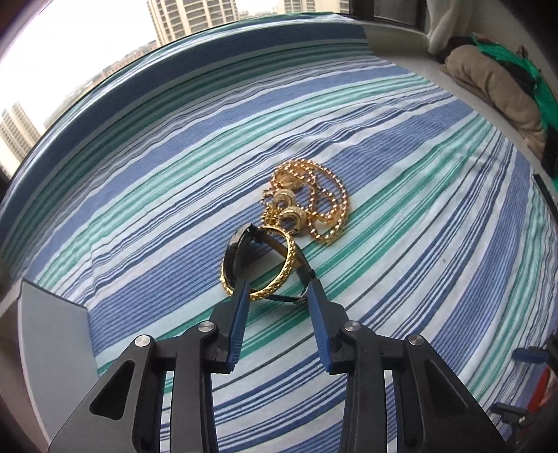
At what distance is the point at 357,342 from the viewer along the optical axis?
68mm

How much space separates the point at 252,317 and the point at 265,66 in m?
0.490

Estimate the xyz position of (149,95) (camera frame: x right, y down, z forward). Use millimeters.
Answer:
(-247, -262, 298)

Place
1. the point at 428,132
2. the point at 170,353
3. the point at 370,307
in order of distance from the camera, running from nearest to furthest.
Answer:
the point at 170,353 → the point at 370,307 → the point at 428,132

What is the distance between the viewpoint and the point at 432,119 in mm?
270

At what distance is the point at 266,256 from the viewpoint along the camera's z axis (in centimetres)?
18.5

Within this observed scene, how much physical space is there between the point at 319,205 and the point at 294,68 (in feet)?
1.319

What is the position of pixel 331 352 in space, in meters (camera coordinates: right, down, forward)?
(0.020, 0.045, 0.068)

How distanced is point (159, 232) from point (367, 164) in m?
0.244

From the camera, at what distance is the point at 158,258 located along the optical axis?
0.194 metres

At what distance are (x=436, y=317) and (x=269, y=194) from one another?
0.199 metres

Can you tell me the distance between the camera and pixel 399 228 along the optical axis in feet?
0.599

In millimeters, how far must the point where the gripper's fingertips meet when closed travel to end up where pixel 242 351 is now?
67

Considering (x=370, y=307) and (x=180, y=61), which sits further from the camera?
(x=180, y=61)

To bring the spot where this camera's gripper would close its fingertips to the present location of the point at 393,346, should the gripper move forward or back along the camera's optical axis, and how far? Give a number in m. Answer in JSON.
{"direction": "back", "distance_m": 0.063}

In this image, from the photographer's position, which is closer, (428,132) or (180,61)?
(428,132)

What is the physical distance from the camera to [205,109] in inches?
12.89

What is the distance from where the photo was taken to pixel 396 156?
0.228 metres

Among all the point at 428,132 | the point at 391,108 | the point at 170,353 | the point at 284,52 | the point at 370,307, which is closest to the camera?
the point at 170,353

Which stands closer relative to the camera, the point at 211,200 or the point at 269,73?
the point at 211,200

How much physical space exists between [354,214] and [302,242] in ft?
0.190

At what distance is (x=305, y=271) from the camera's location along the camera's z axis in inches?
6.19

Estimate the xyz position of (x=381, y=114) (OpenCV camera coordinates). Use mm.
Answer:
(164, -186, 276)

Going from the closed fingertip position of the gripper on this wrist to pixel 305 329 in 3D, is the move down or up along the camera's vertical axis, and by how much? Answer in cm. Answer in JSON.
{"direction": "down", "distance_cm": 4.1}

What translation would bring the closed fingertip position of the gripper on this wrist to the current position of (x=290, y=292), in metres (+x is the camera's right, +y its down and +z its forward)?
(0.011, 0.014, 0.037)

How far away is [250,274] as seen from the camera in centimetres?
17.9

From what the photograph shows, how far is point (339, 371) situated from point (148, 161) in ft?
1.144
